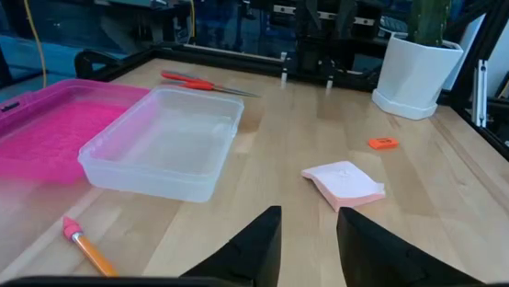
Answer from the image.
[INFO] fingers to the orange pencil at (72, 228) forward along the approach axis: 13 cm
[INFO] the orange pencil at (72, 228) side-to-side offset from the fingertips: left 20 cm
